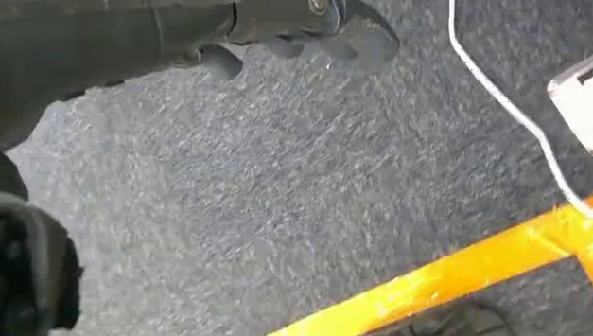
distance from the surface at (442,58) to the surface at (240,135) is roughly 395 mm
The z-distance from the camera to the surface at (328,221) is 716 mm.
Along the depth axis, the surface at (170,149) lies beyond the surface at (442,58) by 264 mm.
